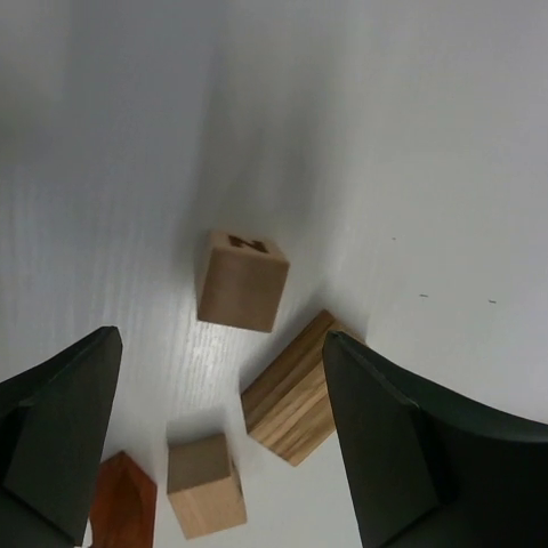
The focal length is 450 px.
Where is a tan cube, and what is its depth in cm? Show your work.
Position in the image: (244, 268)
Endpoints: (204, 274), (282, 290)
Apparent size = √((282 - 204)² + (290 - 274)²) = 80 px
True size ≈ 3.0 cm
Depth = focal length · true size / apparent size = 450 · 3.0 / 80 = 16.9 cm
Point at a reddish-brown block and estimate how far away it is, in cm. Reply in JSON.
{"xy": [125, 501], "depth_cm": 20.6}
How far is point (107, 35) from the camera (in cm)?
16.2
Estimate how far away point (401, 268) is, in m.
0.201
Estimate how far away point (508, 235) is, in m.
0.200
